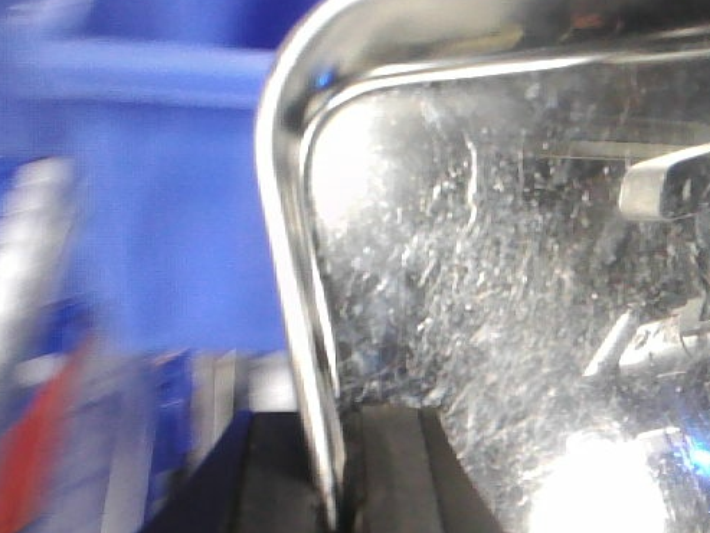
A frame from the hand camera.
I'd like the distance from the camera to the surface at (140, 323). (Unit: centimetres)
34.6 cm.
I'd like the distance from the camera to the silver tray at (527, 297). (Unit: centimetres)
13.9 cm.
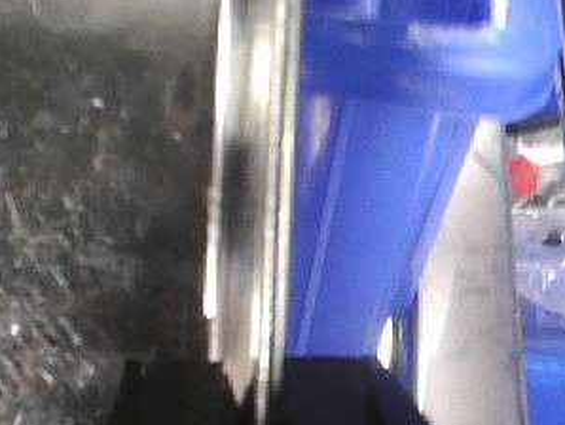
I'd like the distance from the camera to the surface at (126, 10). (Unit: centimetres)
17.0 cm.
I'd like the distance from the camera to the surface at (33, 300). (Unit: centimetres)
16.3 cm.
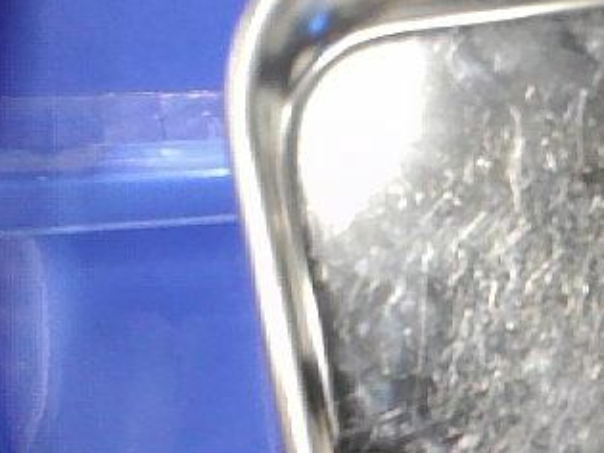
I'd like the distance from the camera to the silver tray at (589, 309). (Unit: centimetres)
13.3 cm.
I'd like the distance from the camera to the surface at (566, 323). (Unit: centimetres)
13.3 cm.
